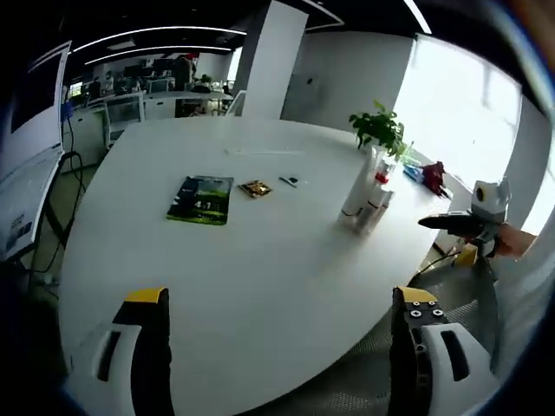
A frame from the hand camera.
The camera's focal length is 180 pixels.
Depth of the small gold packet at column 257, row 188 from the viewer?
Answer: The camera is 43 cm from the small gold packet at column 257, row 188.
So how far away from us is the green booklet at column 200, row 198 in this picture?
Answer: It's about 35 cm away.
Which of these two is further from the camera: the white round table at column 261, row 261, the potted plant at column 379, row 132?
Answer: The farther one is the potted plant.
